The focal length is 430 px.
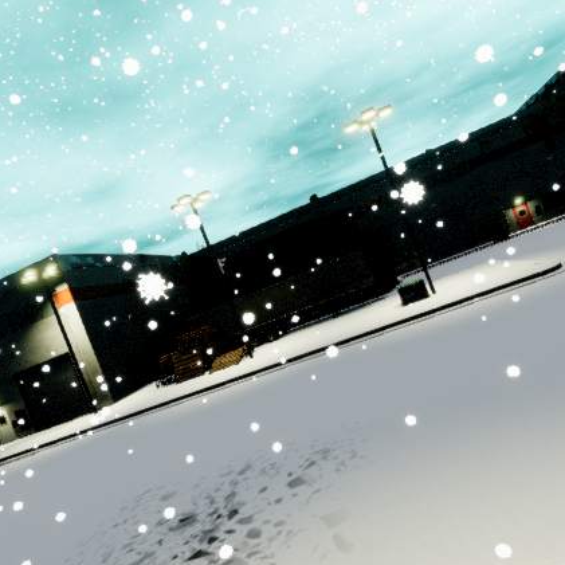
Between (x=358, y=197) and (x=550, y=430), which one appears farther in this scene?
(x=358, y=197)

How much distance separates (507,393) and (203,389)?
1530 cm

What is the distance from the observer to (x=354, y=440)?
8457 millimetres

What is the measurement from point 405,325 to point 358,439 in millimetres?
10506

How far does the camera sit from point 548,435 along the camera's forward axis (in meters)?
6.12

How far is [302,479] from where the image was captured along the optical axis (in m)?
7.60

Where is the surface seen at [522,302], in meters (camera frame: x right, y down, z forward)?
(8.10, 0.73, 14.61)

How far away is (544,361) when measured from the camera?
8.85 m

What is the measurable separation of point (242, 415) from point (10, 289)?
24058mm

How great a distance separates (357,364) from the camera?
14.8 metres

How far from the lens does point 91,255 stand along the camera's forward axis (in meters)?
32.6

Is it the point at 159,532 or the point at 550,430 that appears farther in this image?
the point at 159,532

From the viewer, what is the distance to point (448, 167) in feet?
146

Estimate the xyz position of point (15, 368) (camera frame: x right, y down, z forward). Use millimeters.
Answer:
(-19166, 6254, 30259)

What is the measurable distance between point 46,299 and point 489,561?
3140cm

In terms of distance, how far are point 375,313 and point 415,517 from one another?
61.9 feet

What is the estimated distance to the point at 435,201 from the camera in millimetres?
44972

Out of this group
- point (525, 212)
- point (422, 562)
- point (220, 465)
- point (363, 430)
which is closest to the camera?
point (422, 562)

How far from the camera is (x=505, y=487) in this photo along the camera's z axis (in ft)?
17.4

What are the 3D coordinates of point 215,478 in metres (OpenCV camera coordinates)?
(-1.48, 4.33, 9.24)

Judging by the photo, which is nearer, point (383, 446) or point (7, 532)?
point (383, 446)

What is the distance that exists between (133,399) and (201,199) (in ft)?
44.0

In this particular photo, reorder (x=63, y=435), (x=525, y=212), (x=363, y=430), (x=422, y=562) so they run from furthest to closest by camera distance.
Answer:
(x=525, y=212)
(x=63, y=435)
(x=363, y=430)
(x=422, y=562)
